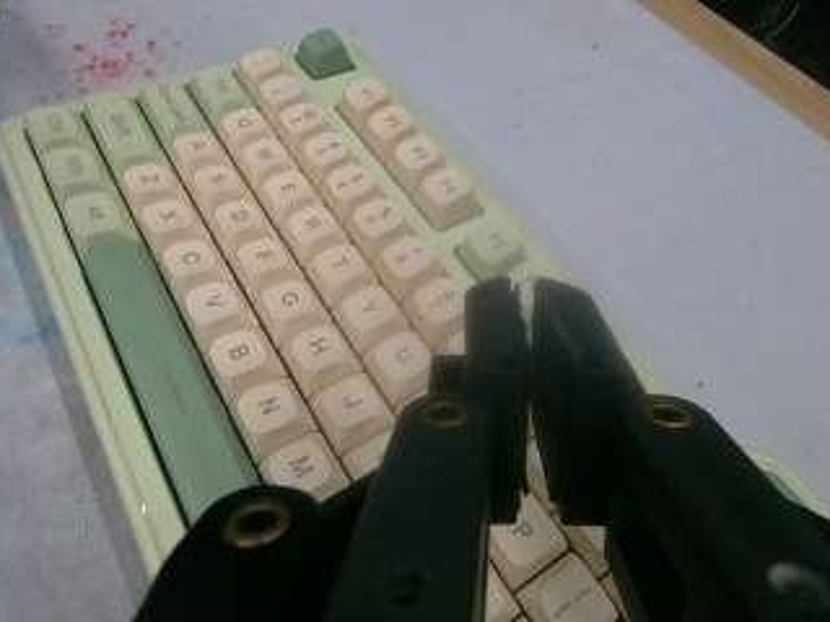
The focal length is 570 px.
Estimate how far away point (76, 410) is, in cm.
16.6
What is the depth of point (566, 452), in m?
0.079
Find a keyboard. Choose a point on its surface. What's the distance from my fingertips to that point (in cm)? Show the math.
Where the fingertips would meet: pixel (520, 343), depth ≈ 11.2 cm
Keyboard: pixel (268, 226), depth ≈ 18.2 cm
Forward = object depth - fingertip depth = 18.2 - 11.2 = 7.0 cm
Right of the fingertips ≈ -7.6 cm
Down from the fingertips ≈ -3.4 cm
Total distance = sqrt(forward^2 + right^2 + down^2) = sqrt(7.0^2 + (-7.6)^2 + (-3.4)^2) = 10.9 cm
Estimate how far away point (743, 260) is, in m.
0.255
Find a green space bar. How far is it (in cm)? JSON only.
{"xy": [208, 465], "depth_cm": 13.7}
